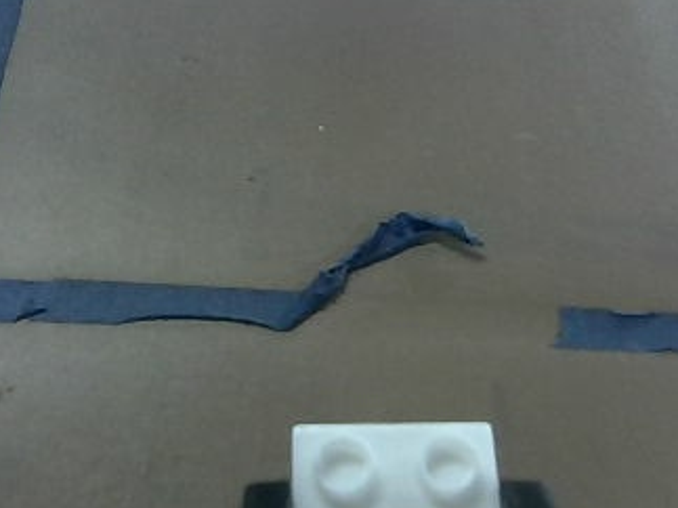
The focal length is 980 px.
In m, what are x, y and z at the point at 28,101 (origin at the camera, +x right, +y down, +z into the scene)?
(-0.074, -0.036, 0.229)

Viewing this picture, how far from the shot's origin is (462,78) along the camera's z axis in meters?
0.250

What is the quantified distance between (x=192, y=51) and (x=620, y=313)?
12.1cm

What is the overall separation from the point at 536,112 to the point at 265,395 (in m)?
0.103

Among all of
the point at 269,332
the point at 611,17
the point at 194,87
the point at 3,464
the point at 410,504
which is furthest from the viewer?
the point at 611,17

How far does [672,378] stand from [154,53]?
144 mm

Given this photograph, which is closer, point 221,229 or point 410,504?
point 410,504

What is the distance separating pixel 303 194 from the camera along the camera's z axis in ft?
0.740

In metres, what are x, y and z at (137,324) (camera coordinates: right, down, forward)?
(-0.042, 0.015, 0.204)

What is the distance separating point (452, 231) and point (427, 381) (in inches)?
1.41

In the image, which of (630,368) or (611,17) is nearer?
(630,368)

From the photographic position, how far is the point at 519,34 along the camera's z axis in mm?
260

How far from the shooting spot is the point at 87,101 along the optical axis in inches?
9.11

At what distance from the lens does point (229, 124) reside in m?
0.233

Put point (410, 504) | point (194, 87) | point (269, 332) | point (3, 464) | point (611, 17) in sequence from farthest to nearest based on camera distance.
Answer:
point (611, 17), point (194, 87), point (269, 332), point (3, 464), point (410, 504)

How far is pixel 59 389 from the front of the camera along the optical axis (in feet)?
0.641

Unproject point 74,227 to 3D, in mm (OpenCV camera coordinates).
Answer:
(-58, -6, 214)

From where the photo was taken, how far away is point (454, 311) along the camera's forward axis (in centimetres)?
21.5

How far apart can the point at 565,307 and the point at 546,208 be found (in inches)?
1.03

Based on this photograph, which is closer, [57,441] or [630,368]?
[57,441]

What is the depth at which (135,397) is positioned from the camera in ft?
0.644

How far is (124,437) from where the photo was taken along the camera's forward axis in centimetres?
19.2

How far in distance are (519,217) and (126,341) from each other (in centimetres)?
9.4
